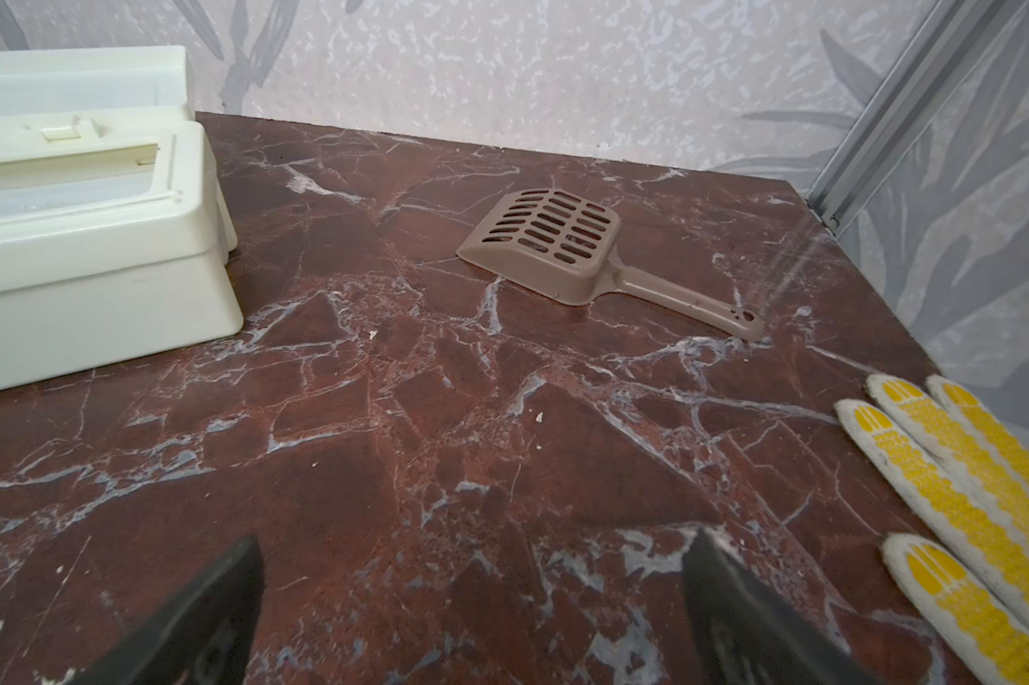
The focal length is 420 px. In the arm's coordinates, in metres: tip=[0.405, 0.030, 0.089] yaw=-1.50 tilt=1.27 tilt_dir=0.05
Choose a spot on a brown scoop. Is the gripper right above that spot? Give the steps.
Brown scoop: pixel (546, 230)
Where the gripper would land: (456, 639)
Offset right in the picture ≈ 0.053 m
Offset up in the picture ≈ 0.211 m
Picture right, in the arm's axes = (cos(yaw), sin(yaw)) = (cos(-1.50), sin(-1.50)) = (0.071, -0.997)
Picture up, in the arm's axes = (-sin(yaw), cos(yaw)) = (0.997, 0.071)
Move = offset right * picture right + offset up * picture up = 0.053 * (0.071, -0.997) + 0.211 * (0.997, 0.071) = (0.214, -0.038) m
Goal = tip + move = (0.405, 0.030) + (0.214, -0.038) = (0.619, -0.008) m
Length of the move = sqrt(0.214^2 + (-0.038)^2) = 0.217 m
Lined up (within 0.02 m)? 0.217 >= 0.02, so no
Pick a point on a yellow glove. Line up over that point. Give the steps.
Yellow glove: pixel (955, 486)
Where the gripper would land: (456, 639)
Offset right in the picture ≈ 0.235 m
Offset up in the picture ≈ 0.060 m
Picture right, in the arm's axes = (cos(yaw), sin(yaw)) = (cos(-1.50), sin(-1.50)) = (0.071, -0.997)
Picture up, in the arm's axes = (-sin(yaw), cos(yaw)) = (0.997, 0.071)
Move = offset right * picture right + offset up * picture up = 0.235 * (0.071, -0.997) + 0.060 * (0.997, 0.071) = (0.077, -0.230) m
Goal = tip + move = (0.405, 0.030) + (0.077, -0.230) = (0.482, -0.200) m
Length of the move = sqrt(0.077^2 + (-0.230)^2) = 0.243 m
Lined up to begin with (within 0.02 m)? 0.243 >= 0.02, so no
